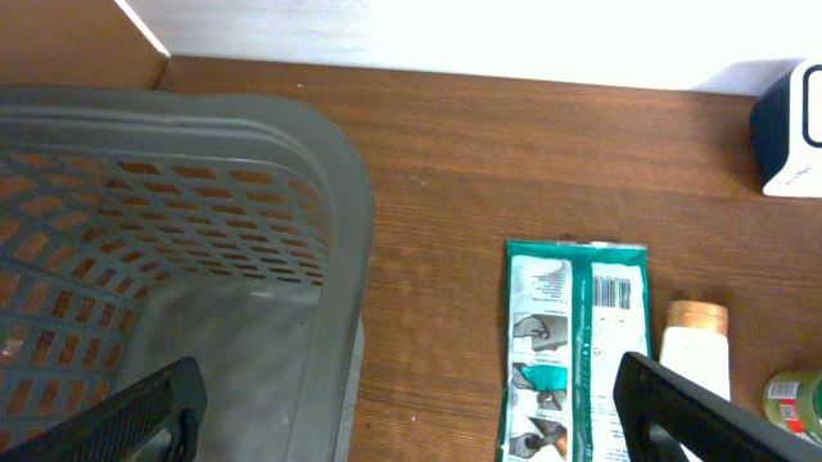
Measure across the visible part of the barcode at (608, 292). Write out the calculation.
Physical size ≈ 3.4 cm
Endpoints: (595, 292), (629, 292)
Size in pixels = 629 − 595 = 34 px
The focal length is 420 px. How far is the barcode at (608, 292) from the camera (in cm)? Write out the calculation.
Distance from the camera = focal length × physical size / size in pixels = 420 × 3.4 / 34 = 42.0 cm
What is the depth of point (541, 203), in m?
0.482
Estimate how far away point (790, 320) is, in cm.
41.7
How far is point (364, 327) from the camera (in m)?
0.440
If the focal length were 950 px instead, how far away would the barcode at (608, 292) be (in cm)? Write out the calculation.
Distance from the camera = focal length × physical size / size in pixels = 950 × 3.4 / 34 = 95.0 cm
